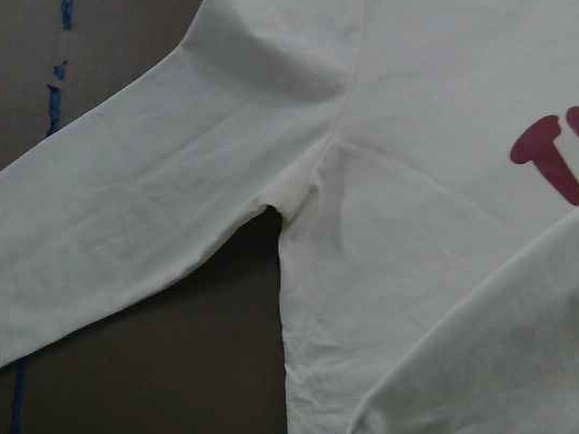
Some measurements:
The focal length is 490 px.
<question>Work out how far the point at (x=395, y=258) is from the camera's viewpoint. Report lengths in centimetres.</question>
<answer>26.7 cm.</answer>
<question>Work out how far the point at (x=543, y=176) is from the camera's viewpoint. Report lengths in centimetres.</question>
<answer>25.3 cm.</answer>
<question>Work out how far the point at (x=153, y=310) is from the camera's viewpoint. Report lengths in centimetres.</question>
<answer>30.5 cm.</answer>
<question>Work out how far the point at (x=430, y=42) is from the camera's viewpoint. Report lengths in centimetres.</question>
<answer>28.8 cm.</answer>
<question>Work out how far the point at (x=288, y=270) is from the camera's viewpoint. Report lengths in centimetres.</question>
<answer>28.1 cm.</answer>
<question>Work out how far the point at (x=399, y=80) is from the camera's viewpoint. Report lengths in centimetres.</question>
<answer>28.9 cm.</answer>
